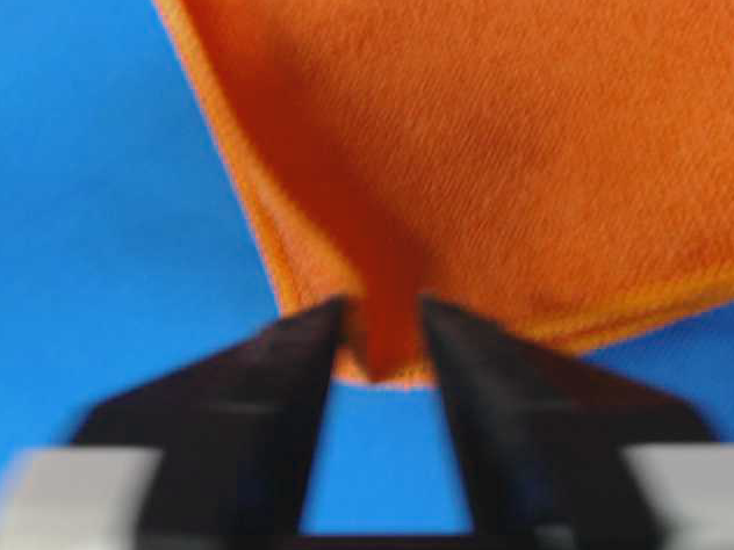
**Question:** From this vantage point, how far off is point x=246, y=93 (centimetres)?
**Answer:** about 19.7 cm

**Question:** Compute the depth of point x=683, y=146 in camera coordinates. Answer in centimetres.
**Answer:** about 17.8 cm

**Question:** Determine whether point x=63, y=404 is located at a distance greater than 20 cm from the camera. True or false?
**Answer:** true

